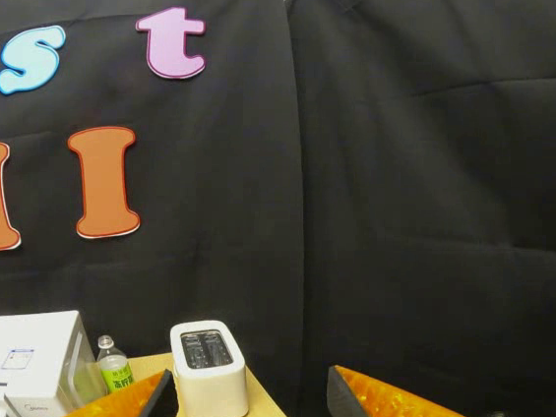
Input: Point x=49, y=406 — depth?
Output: 24.3 cm
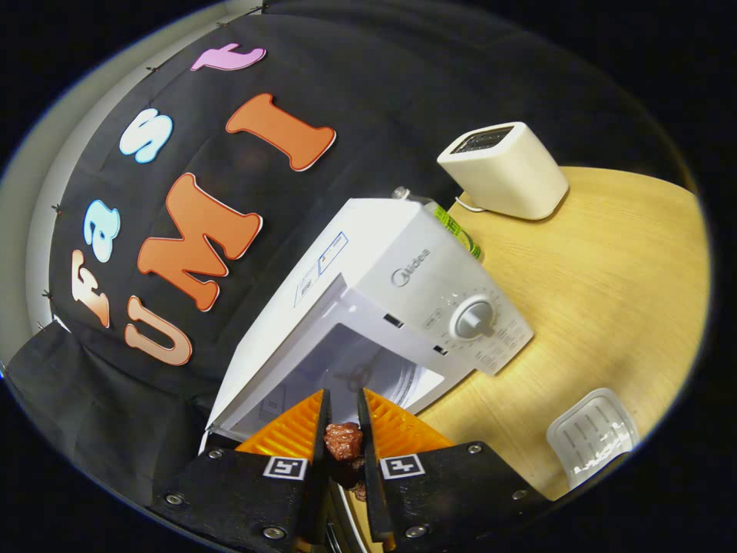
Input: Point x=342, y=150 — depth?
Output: 58.8 cm
